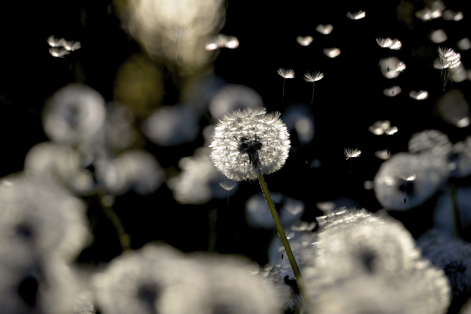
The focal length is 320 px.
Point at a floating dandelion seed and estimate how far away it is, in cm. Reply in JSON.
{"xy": [407, 179], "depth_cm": 16.6}
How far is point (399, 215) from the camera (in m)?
0.17
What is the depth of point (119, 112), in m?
0.20
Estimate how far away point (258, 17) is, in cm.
19.3
